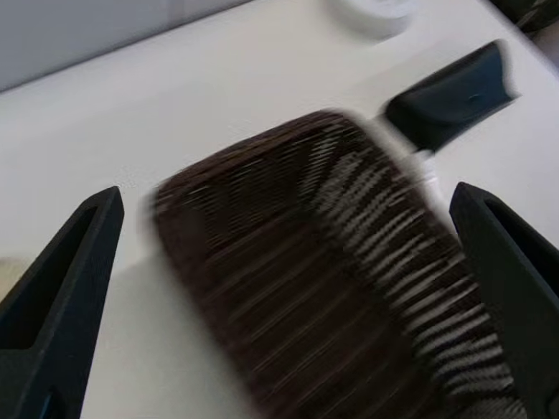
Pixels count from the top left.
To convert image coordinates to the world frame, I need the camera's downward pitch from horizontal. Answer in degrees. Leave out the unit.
61
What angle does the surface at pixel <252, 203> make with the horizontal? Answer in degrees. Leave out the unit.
80
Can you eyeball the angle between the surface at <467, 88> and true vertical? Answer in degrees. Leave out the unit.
79
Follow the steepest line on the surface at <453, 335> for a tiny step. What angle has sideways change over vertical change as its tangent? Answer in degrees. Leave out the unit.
17
